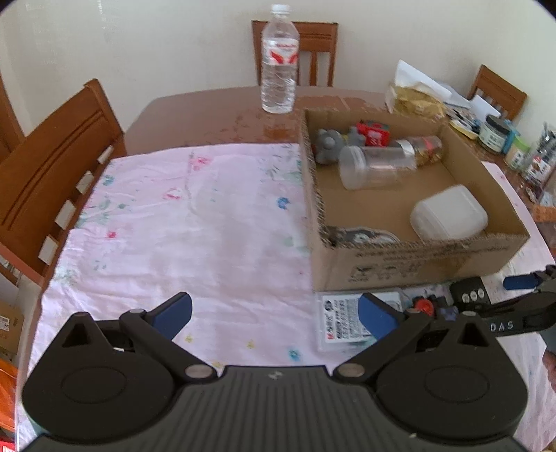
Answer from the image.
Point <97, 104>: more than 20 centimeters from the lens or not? Yep.
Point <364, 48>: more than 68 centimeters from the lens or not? Yep.
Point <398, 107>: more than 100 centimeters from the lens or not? Nope.
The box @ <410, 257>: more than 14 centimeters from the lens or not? Yep.
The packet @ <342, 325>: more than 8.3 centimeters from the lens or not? Yep.
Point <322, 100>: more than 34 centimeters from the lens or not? Yep.
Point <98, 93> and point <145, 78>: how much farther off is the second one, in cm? 63.7
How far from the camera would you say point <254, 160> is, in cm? 35.7
